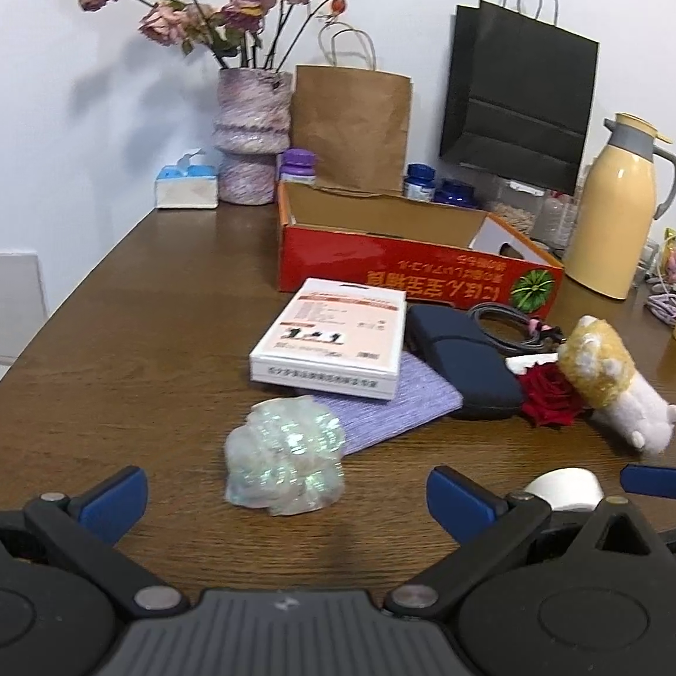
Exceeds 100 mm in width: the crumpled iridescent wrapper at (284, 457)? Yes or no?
no
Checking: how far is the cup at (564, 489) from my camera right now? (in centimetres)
The estimated depth of the cup at (564, 489) from the camera is 18.8 cm.
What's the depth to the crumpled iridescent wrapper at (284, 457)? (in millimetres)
From where the picture was taken, the crumpled iridescent wrapper at (284, 457) is about 204 mm away.
